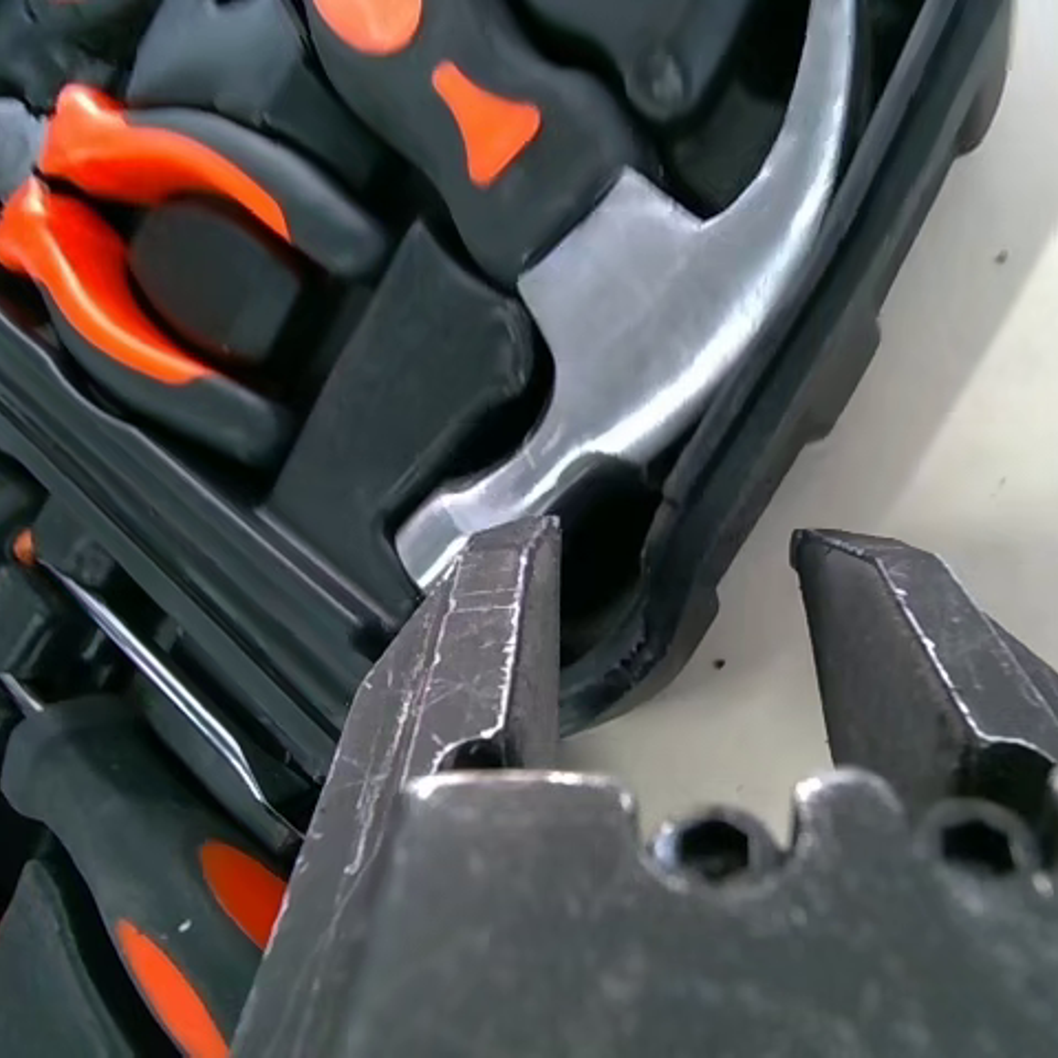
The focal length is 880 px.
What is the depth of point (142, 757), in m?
0.156
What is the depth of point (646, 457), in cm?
11.2
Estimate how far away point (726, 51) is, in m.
0.106
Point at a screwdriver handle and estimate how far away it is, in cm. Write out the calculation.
Location: (521, 142)
Opposite edges: (398, 151), (527, 44)
Size in the image = sqrt((527 - 398)**2 + (151 - 44)**2) = 168 px
True size ~ 2.4 cm
Distance = focal length * true size / size in the image = 880 * 2.4 / 168 = 12.6 cm
